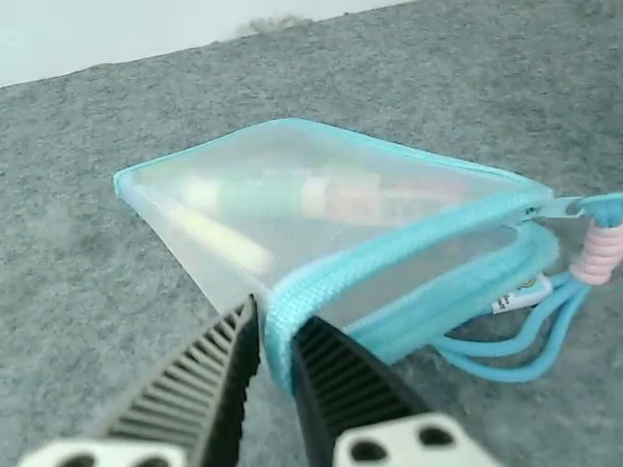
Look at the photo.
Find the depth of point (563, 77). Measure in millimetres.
about 322 mm
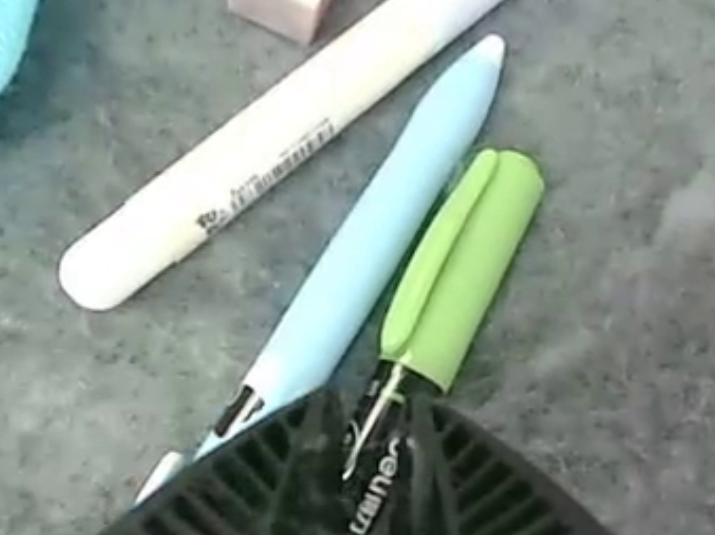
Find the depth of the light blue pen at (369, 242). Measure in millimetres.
about 152 mm
